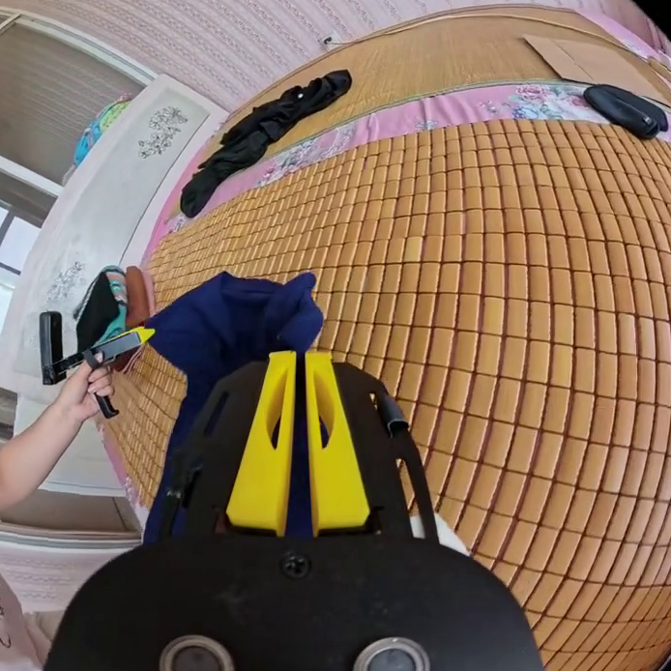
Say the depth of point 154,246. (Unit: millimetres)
Approximately 1111 millimetres.
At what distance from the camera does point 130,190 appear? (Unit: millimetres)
Roughly 1053 millimetres.
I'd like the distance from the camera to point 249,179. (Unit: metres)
It's 0.735 metres away.
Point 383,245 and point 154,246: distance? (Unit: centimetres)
Looks like 124.5 centimetres.
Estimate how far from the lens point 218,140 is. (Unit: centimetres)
About 117.6 centimetres.
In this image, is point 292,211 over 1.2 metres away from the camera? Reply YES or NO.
NO
